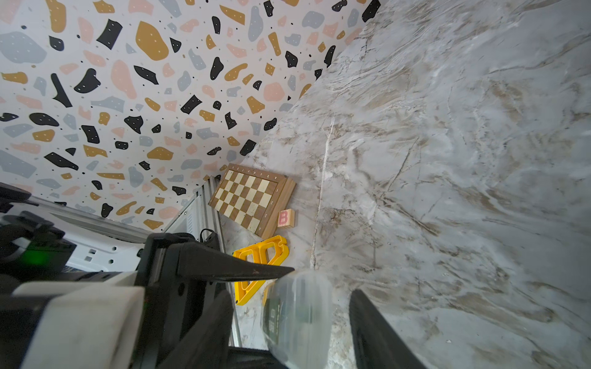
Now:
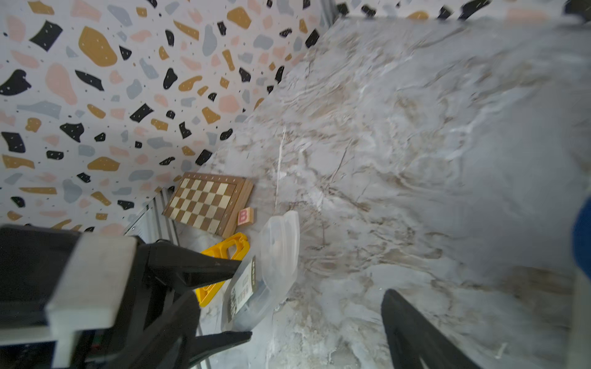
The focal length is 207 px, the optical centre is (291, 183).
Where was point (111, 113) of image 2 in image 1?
[165, 106]
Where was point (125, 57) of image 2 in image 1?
[175, 49]
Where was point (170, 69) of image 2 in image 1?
[216, 58]
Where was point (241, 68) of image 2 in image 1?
[287, 52]
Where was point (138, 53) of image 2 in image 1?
[187, 44]
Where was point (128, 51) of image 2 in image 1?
[178, 43]
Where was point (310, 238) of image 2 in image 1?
[357, 255]
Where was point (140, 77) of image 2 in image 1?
[189, 68]
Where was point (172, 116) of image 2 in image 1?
[218, 107]
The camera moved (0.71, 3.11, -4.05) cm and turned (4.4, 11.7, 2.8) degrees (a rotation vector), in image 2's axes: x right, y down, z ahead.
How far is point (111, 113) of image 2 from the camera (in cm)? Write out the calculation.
Same point in image 1: (165, 106)
Lens distortion: small
With the camera's turn undone = (165, 106) rotated by (-4.4, -11.7, -2.8) degrees = (98, 121)
Parallax in x = 98 - 111 = -13 px
Pixels from centre = 98 - 291 = -193 px
Depth = (focal length * move right - pixels from centre * move ahead) / parallax = (207 * 0.71 - (-193) * (-4.05)) / (-13) = (146.97 - 781.65) / (-13) = -634.68 / (-13) = 48.8 cm
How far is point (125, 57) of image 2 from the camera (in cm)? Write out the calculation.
Same point in image 1: (175, 49)
Lens distortion: small, but non-square pixels can throw off triangulation
Depth by eye ~ 46.2 cm
